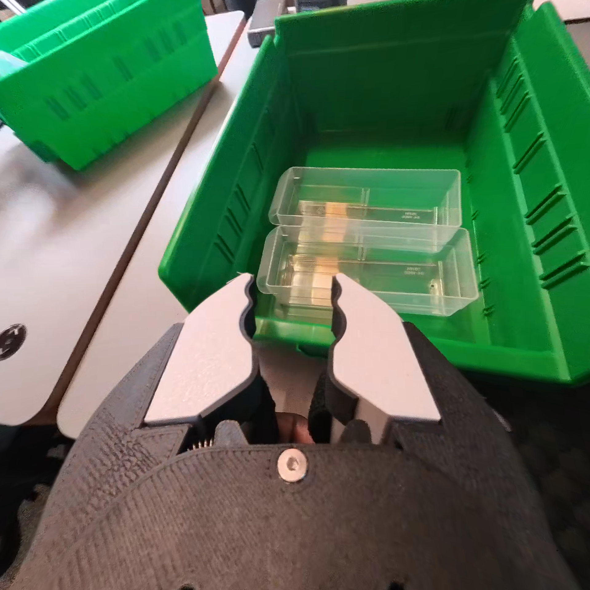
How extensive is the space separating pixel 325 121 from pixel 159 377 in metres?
0.334

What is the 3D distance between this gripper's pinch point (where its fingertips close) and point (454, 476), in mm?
109

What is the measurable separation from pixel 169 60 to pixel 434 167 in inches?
14.90

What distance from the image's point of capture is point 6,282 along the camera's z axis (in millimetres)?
271

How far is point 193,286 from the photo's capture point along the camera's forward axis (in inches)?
5.73

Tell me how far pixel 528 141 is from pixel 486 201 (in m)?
0.045

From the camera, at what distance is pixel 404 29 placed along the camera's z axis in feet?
0.724

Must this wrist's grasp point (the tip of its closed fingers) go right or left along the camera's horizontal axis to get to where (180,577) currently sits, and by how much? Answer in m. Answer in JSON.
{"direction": "left", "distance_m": 0.016}

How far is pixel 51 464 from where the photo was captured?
1.598 feet

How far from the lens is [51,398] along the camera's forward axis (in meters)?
0.206

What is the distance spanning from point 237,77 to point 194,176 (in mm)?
227

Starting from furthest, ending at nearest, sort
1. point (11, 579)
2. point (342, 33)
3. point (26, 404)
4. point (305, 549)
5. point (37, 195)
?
point (11, 579), point (37, 195), point (342, 33), point (26, 404), point (305, 549)

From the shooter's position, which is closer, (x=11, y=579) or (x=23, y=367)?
(x=23, y=367)

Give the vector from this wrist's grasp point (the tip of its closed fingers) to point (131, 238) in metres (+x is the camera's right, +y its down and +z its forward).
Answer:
(-0.179, -0.052, 0.128)

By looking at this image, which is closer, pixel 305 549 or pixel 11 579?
pixel 305 549

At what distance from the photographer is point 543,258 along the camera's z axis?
0.145 metres

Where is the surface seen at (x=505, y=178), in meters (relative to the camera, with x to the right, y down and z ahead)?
(0.158, -0.087, 0.185)

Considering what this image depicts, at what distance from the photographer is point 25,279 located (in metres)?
0.268

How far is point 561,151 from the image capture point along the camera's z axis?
0.143 m

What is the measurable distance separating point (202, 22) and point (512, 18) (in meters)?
0.366

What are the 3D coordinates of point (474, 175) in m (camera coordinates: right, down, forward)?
(0.169, -0.113, 0.233)

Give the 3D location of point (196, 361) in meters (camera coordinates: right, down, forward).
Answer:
(-0.031, 0.021, 0.077)

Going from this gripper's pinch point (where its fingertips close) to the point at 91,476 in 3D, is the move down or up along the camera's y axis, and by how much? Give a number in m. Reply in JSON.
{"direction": "down", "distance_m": 0.047}

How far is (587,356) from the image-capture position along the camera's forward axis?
113mm

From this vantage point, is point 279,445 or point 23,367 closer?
point 279,445

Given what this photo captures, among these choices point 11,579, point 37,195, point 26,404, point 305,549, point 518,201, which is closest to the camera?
point 305,549

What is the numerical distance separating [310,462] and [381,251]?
196 millimetres
